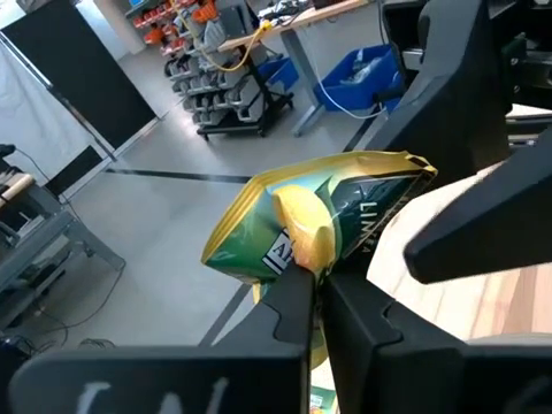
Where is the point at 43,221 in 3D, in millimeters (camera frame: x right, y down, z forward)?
(-1446, 90, 2324)

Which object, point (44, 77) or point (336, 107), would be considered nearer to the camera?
point (336, 107)

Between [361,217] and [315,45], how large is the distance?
3991mm

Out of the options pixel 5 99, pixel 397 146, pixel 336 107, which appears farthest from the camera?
pixel 5 99

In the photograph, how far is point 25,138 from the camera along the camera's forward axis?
4.00 metres

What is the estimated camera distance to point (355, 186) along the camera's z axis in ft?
0.30

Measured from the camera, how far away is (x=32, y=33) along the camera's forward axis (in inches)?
154.91

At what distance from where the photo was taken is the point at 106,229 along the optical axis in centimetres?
323.6

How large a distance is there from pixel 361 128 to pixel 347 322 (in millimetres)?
2494

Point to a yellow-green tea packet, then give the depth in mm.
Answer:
(314, 219), 91 mm

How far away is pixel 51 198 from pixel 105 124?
2.38 m

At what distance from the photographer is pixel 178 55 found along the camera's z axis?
3023 mm

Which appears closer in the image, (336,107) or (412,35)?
(412,35)

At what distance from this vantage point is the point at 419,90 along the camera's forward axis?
119 mm

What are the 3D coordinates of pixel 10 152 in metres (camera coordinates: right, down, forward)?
(-1.634, -0.337, 2.311)

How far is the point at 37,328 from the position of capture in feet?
8.16

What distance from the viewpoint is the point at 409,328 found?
63 millimetres

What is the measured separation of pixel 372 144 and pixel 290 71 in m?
3.54
